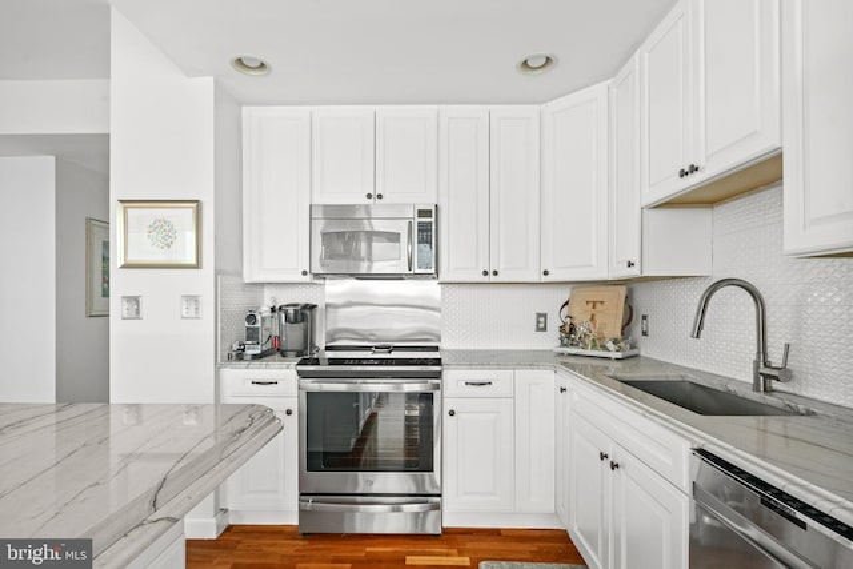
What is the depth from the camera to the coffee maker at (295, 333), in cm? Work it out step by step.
Opposite edges: (297, 303), (297, 356)
Actual size parallel to the image plane: about 32.1 cm
Apparent size = 356 - 303 = 53 px
Focal length: about 460 px
Depth = focal length * actual size / apparent size = 460 * 32.1 / 53 = 278.6 cm
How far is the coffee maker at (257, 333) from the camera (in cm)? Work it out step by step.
Opposite edges: (259, 308), (259, 357)
Actual size parallel to the image plane: about 28.0 cm
Apparent size = 357 - 308 = 49 px
Depth = focal length * actual size / apparent size = 460 * 28.0 / 49 = 262.9 cm
